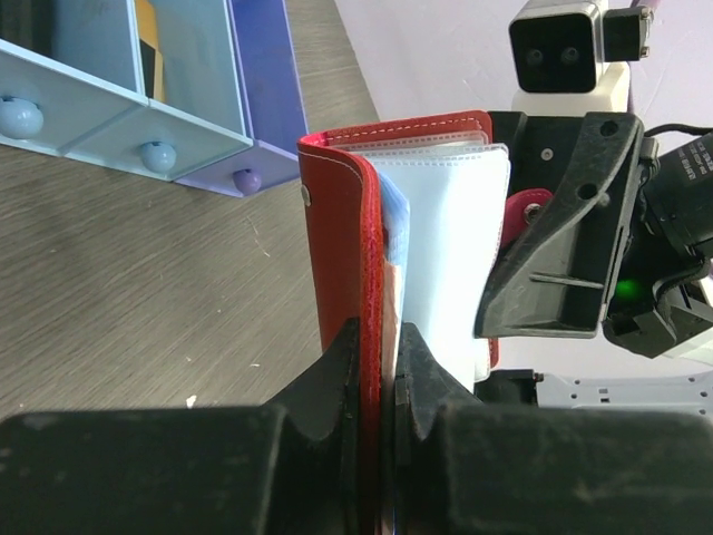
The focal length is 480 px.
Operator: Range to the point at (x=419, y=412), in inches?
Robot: About 2.9in.
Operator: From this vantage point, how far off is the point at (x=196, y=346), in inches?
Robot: Maybe 12.8in.
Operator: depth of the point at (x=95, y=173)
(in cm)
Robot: Depth: 29.1cm.
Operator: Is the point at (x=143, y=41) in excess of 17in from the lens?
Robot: no
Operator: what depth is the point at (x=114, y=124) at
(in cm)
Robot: Depth: 24.4cm.
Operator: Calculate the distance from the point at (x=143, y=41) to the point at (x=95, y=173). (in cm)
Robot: approx 10.3cm
